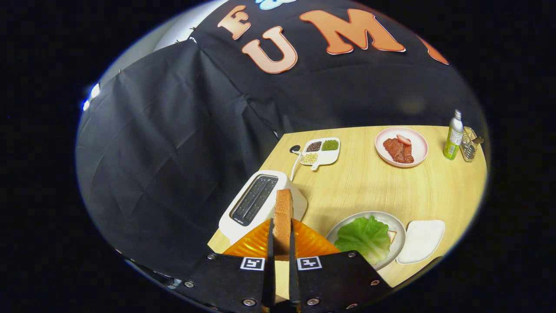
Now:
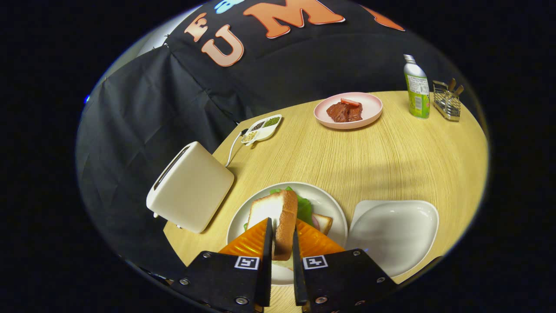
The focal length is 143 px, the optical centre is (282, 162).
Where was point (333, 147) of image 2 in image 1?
[393, 182]
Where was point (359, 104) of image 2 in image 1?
[410, 142]
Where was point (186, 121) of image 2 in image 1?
[221, 126]
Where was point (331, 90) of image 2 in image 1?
[378, 116]
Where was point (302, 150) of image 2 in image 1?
[369, 182]
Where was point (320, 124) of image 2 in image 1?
[380, 158]
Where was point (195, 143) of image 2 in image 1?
[284, 175]
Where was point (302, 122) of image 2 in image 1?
[361, 151]
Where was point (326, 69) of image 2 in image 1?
[379, 97]
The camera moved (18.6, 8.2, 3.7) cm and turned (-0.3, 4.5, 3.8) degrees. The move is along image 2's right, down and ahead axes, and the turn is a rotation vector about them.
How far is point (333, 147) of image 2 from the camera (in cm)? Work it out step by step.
In image 1: (393, 182)
Lens distortion: too large to triangulate
Depth by eye ≈ 30.5 cm
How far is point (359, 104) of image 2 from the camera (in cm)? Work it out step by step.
In image 1: (410, 142)
Lens distortion: too large to triangulate
Depth by eye ≈ 33.5 cm
